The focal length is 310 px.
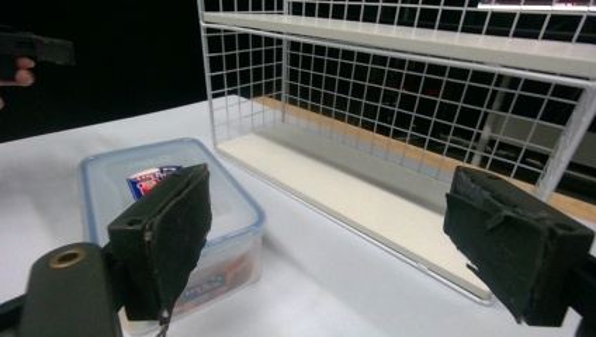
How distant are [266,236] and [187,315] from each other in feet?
0.352

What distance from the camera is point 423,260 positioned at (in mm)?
286

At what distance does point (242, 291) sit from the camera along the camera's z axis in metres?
0.259

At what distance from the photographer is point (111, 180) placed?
0.914ft

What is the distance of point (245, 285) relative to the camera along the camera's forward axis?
0.260 m

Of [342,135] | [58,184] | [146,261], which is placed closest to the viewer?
[146,261]

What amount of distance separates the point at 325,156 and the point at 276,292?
24.2 centimetres

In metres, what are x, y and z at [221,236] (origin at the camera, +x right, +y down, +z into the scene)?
(-0.055, 0.050, 0.222)

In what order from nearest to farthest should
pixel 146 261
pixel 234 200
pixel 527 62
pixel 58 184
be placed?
pixel 146 261 → pixel 527 62 → pixel 234 200 → pixel 58 184

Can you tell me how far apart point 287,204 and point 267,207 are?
0.025 metres

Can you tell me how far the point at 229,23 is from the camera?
36.8 centimetres

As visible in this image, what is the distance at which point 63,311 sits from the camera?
0.154 ft

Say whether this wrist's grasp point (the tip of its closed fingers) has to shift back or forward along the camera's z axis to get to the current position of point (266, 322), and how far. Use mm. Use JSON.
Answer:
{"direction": "forward", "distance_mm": 123}

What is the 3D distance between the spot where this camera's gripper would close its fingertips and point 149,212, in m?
0.062

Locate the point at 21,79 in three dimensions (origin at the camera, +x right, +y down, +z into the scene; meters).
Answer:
(-0.307, -0.099, 0.338)

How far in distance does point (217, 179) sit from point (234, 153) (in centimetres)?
17.1

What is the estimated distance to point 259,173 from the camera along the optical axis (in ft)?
1.372

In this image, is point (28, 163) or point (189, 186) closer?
point (189, 186)

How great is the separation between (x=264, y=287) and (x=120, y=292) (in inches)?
8.51

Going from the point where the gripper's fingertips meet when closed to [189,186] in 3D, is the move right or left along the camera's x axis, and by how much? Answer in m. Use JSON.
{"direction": "left", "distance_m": 0.038}

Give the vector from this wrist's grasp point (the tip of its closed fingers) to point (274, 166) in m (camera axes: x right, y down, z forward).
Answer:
(-0.040, -0.009, 0.314)

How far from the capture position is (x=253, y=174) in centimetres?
42.4

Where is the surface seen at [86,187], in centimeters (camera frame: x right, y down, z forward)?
(-18.5, 1.7, 26.7)

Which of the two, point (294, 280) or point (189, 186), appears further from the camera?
point (294, 280)

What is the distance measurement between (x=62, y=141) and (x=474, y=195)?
591 mm

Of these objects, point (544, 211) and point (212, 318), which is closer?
point (544, 211)

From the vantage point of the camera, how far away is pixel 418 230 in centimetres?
32.0
